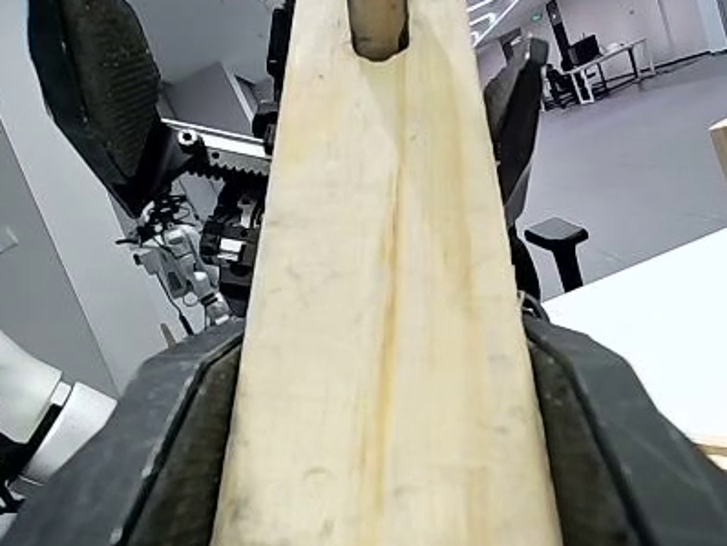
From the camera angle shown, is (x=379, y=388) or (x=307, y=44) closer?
(x=379, y=388)

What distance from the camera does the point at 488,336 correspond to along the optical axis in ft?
0.267

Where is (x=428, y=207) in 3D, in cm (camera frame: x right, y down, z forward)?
(1.1, -1.1, 9.6)

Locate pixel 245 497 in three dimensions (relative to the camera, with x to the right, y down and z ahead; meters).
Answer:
(-0.015, 0.029, 0.071)

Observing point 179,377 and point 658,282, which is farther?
point 658,282

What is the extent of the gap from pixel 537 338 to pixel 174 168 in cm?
16.2

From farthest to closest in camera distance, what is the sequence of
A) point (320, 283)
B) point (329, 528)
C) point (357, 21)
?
point (357, 21)
point (320, 283)
point (329, 528)

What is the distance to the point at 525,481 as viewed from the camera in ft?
0.225

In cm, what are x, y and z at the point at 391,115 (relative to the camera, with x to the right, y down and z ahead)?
(0.5, -3.0, 10.7)

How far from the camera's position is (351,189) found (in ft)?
0.325

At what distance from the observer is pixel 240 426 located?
0.252ft

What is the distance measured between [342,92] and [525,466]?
0.077m

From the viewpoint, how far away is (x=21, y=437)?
31.6cm

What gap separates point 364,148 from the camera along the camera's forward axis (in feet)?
0.339

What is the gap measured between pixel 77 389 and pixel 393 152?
32.2 cm

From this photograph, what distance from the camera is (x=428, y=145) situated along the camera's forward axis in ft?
0.339

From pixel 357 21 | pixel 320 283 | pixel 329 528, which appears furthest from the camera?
pixel 357 21

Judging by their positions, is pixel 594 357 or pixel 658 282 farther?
pixel 658 282

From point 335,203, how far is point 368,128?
0.71 inches

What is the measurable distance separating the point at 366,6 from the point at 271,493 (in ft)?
0.292

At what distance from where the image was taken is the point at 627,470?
2.21 inches

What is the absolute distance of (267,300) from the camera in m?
0.089

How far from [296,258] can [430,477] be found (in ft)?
0.136
